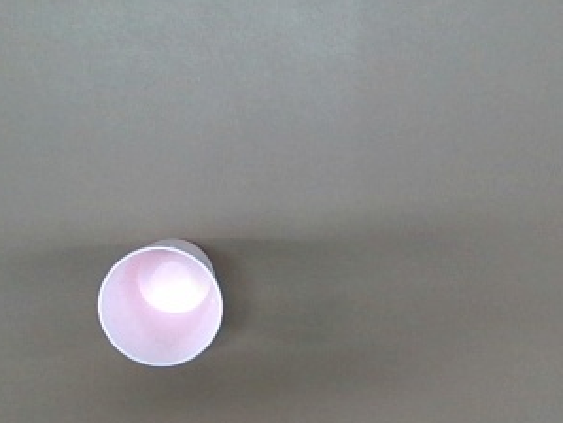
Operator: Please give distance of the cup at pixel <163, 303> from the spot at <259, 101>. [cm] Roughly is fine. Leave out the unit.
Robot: 16
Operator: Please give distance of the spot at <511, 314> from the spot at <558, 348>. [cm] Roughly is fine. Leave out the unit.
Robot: 5
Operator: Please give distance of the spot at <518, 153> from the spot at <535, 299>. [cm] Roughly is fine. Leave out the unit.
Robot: 11
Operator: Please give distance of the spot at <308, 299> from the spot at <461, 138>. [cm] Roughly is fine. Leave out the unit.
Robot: 16
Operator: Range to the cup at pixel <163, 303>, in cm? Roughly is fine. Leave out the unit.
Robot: 52
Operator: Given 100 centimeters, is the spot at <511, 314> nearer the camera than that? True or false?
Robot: true
